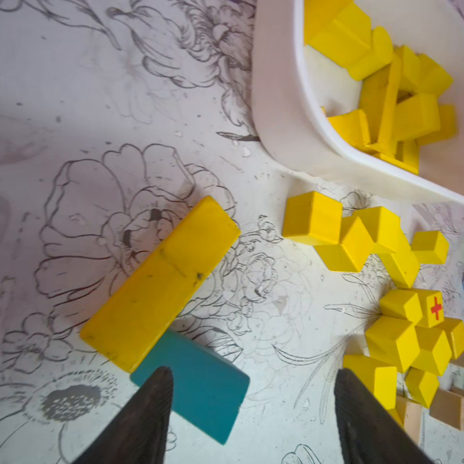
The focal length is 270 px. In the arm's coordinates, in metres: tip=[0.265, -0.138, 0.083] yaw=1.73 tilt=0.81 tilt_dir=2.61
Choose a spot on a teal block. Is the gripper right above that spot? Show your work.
Teal block: at (192, 390)
Going straight down, the gripper lands at: (196, 344)
Gap right in the image: about -0.004 m
Gap up in the image: about -0.019 m
Image right, in the arm's axes = (cos(yaw), sin(yaw)) = (cos(1.73), sin(1.73)) = (-0.159, 0.987)
Image up, in the arm's axes = (-sin(yaw), cos(yaw)) = (-0.987, -0.159)
Move = gap right * image right + gap up * image up = -0.004 * (-0.159, 0.987) + (-0.019) * (-0.987, -0.159) = (0.019, -0.001) m
Goal = tip + move = (0.265, -0.138) + (0.019, -0.001) = (0.284, -0.139) m
Length of the move = sqrt(0.019^2 + (-0.001)^2) = 0.019 m
Lined up (within 0.02 m)? 0.019 < 0.02, so yes
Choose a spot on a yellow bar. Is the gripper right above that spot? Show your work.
Yellow bar: at (160, 279)
Going straight down, the gripper lands at: (196, 344)
Gap right in the image: about -0.020 m
Gap up in the image: about 0.034 m
Image right, in the arm's axes = (cos(yaw), sin(yaw)) = (cos(1.73), sin(1.73)) = (-0.159, 0.987)
Image up, in the arm's axes = (-sin(yaw), cos(yaw)) = (-0.987, -0.159)
Move = gap right * image right + gap up * image up = -0.020 * (-0.159, 0.987) + 0.034 * (-0.987, -0.159) = (-0.030, -0.025) m
Goal = tip + move = (0.265, -0.138) + (-0.030, -0.025) = (0.235, -0.163) m
Length of the move = sqrt((-0.030)^2 + (-0.025)^2) = 0.039 m
Lined up (within 0.02 m)? 0.039 >= 0.02, so no
